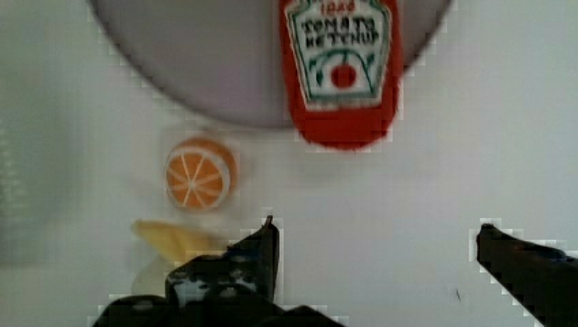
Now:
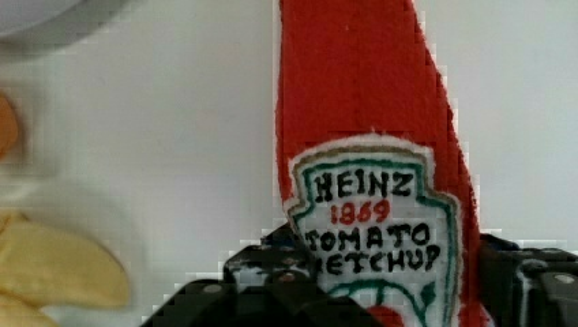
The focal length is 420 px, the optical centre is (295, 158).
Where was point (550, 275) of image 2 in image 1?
on the gripper
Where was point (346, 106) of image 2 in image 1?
out of view
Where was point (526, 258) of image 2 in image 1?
on the gripper
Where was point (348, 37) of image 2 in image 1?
out of view
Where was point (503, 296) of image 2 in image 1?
on the gripper
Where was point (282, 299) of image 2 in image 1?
on the gripper
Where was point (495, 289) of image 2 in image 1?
on the gripper
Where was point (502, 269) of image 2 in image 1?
on the gripper
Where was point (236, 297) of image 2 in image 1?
on the gripper
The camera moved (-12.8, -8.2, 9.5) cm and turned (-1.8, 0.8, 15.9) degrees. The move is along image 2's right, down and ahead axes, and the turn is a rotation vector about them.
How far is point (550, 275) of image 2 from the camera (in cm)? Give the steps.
Match in image 1: it moves with the camera, so can't triangulate
Depth ≈ 11.3 cm
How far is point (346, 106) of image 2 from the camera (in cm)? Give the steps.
Match in image 1: out of view, so can't triangulate
Depth ≈ 13.7 cm
